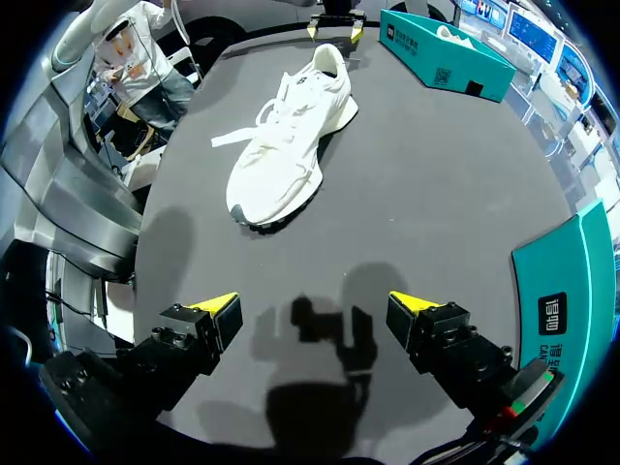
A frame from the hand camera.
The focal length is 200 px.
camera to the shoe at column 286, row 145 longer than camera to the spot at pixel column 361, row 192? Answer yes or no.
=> no
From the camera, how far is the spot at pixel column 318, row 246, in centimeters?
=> 24.0cm
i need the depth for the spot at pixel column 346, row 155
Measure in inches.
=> 11.3in
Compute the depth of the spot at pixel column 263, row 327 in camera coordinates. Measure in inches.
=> 8.2in
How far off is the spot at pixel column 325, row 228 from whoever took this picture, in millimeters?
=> 247mm
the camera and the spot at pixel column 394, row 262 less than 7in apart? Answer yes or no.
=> no
